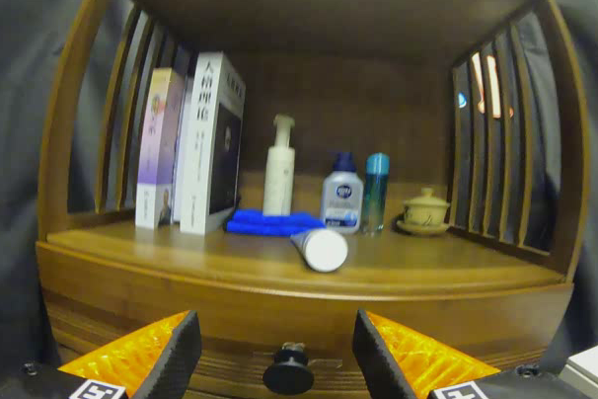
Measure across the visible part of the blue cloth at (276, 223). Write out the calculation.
Physical size ≈ 12.7 cm
Edges: (228, 221), (324, 226)
Size in the image = sqrt((324 - 228)^2 + (226 - 221)^2) = 96 px
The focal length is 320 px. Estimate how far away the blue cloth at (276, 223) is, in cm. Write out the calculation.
Distance from the camera = focal length * physical size / size in the image = 320 * 12.7 / 96 = 42.3 cm
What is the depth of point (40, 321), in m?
0.604
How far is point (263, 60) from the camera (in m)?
0.588
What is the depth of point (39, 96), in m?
0.655
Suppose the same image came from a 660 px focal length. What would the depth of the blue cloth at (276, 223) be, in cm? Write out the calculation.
Distance from the camera = focal length * physical size / size in the image = 660 * 12.7 / 96 = 87.3 cm
